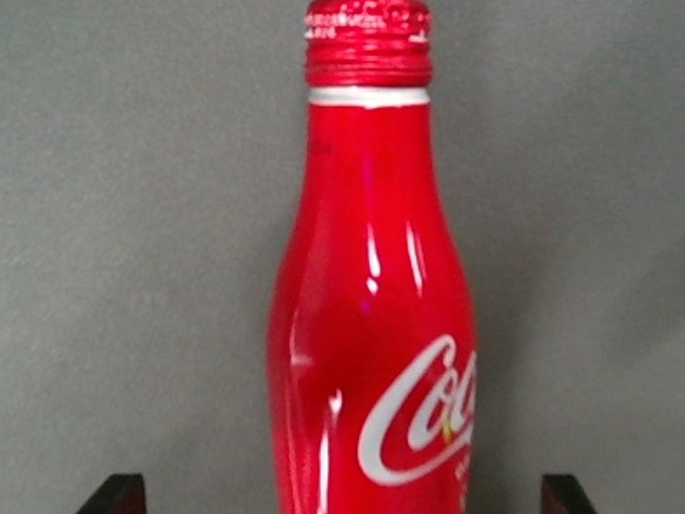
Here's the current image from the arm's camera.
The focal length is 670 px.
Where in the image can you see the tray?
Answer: This photo doesn't show any tray.
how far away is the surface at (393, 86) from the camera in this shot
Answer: About 13.1 centimeters from the camera.
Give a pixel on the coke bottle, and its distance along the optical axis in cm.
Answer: (373, 380), 13.6 centimeters
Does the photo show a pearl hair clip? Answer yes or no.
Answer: No.
